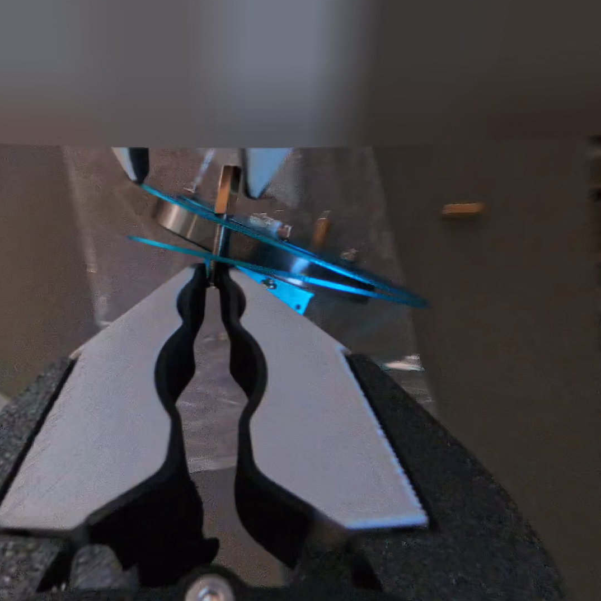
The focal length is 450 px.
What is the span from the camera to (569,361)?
8.96 inches

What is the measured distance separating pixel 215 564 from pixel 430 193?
0.23m

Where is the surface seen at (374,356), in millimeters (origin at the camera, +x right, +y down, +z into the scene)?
(34, 29, 239)

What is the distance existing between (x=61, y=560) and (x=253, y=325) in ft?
0.20

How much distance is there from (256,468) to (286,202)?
190mm

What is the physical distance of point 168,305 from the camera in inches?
4.17

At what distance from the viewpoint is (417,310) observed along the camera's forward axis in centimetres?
23.6

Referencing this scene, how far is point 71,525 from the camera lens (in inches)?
2.26

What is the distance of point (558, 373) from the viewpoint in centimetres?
22.8

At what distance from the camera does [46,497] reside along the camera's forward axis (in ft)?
0.20

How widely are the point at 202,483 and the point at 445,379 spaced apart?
143 millimetres

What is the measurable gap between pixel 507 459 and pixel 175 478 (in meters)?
0.20

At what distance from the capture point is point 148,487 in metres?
0.06

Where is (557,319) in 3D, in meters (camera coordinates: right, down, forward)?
(0.111, 0.009, 0.228)

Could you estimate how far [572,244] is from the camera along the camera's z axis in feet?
0.75

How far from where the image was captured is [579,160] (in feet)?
0.74

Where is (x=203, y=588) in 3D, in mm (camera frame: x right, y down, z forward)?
(-12, 34, 51)
